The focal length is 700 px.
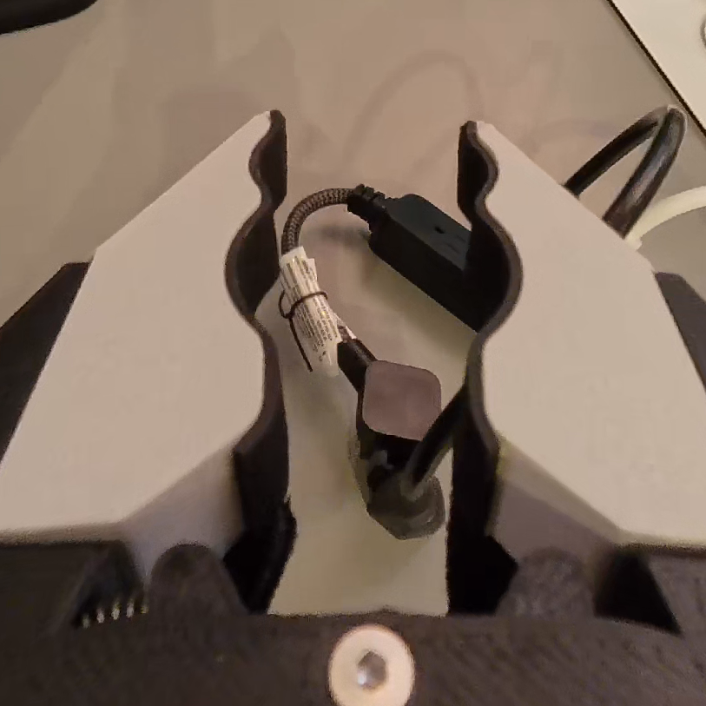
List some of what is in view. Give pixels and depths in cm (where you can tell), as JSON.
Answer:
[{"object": "black cord", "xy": [649, 184]}, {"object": "small black power strip", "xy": [423, 240], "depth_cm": 33.4}, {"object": "flat plug", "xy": [396, 398], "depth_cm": 29.3}]

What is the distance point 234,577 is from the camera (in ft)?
1.004

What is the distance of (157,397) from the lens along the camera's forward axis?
0.078 m

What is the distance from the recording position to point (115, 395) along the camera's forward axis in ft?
0.258

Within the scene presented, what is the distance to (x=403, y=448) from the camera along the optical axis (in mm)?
300

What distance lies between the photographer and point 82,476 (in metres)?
0.072

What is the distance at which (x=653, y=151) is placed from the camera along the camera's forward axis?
192mm

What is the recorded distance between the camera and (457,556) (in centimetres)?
31.8

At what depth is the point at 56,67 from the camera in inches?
15.65
